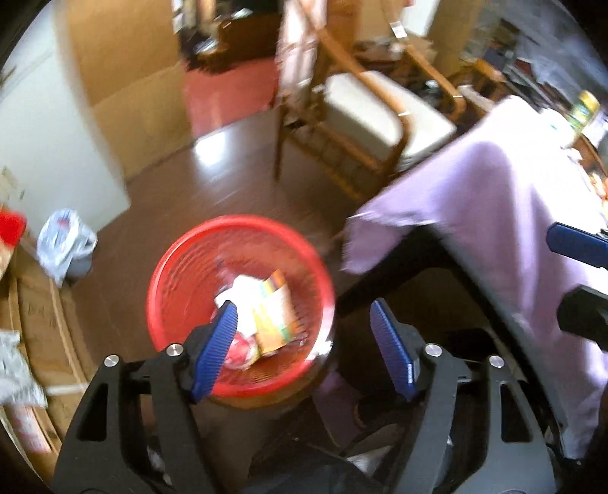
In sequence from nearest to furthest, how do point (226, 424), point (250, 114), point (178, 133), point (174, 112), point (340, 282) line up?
1. point (226, 424)
2. point (340, 282)
3. point (174, 112)
4. point (178, 133)
5. point (250, 114)

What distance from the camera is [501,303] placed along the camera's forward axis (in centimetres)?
17.5

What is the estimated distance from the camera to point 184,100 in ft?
3.41

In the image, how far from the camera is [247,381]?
0.22 meters

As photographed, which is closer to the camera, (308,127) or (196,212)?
(308,127)

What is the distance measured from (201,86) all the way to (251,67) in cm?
68.0

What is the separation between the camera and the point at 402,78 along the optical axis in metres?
0.80

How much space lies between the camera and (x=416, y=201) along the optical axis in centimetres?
17.6

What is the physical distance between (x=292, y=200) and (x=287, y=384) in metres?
0.91

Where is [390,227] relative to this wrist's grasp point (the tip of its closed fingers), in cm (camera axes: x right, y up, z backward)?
(8.9, 5.1, -9.8)

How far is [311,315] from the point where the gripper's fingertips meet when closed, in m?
0.16

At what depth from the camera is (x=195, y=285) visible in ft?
1.02

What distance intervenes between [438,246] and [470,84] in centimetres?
223.4

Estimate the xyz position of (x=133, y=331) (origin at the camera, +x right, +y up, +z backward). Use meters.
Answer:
(-0.646, -0.332, -0.661)

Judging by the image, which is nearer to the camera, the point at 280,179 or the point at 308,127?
the point at 308,127

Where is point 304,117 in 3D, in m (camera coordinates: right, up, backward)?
(0.000, 0.411, -0.689)

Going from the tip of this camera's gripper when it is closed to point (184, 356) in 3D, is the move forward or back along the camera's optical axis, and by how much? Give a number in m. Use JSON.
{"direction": "back", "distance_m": 0.062}

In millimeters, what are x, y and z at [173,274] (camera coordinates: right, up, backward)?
(-168, -39, -264)

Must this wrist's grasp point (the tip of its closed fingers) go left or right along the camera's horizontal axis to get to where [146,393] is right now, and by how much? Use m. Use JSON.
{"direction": "left", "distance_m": 0.056}

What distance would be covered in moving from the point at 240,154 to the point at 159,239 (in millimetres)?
623

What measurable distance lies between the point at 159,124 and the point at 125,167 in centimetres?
32.2

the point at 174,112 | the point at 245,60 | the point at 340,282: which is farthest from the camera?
the point at 245,60

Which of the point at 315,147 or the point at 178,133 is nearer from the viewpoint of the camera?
the point at 315,147

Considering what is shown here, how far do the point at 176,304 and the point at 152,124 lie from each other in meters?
1.25

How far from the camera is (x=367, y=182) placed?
70.2 cm

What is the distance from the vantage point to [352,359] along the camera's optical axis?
0.72m

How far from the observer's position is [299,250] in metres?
0.28
